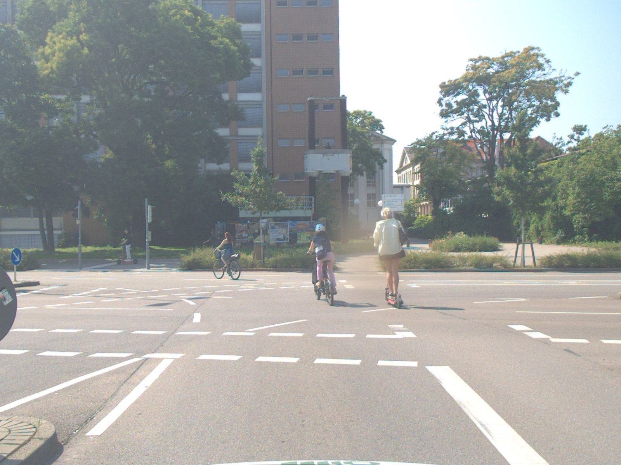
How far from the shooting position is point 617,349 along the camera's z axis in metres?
7.51

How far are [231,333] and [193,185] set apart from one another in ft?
113

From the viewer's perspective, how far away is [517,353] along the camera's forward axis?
7290 millimetres

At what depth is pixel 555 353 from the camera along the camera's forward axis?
732cm

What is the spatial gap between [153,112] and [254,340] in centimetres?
3483

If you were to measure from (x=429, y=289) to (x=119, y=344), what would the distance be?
10166mm

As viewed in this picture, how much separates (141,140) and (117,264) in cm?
960

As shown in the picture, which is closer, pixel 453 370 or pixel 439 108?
pixel 453 370

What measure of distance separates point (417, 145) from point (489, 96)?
9867 millimetres

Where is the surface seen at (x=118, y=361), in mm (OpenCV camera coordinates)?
(-2182, 1393, 7067)

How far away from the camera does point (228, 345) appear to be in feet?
26.3

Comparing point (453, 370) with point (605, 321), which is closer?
point (453, 370)

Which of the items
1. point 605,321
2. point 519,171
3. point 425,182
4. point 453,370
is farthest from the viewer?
point 425,182

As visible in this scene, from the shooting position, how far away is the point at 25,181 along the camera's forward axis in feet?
122

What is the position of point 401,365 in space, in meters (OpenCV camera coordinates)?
(0.97, 1.35, 6.72)

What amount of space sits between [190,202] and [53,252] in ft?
35.3

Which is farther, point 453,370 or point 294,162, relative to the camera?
point 294,162

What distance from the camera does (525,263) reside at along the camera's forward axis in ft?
89.1

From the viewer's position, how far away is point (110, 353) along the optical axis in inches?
299

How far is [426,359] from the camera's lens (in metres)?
7.00

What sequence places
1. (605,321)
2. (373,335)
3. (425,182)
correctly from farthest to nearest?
(425,182)
(605,321)
(373,335)

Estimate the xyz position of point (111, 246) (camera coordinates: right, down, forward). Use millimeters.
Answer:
(-15855, 1055, 49725)

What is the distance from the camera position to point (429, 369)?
21.1 feet
